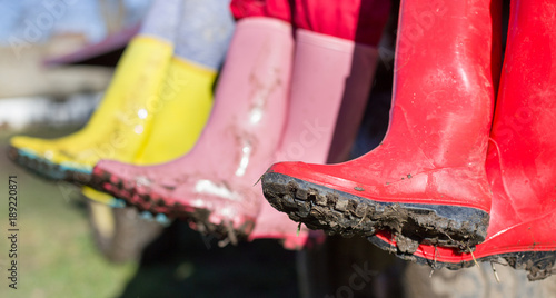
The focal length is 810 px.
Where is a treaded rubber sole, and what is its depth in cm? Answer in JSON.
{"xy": [375, 215], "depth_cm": 69.4}
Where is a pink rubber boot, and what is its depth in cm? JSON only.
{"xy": [220, 141], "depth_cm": 88.4}
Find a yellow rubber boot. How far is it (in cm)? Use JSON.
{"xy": [107, 119], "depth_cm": 102.0}
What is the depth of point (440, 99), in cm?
72.6
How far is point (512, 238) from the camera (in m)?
0.733
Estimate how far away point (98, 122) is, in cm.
102.6
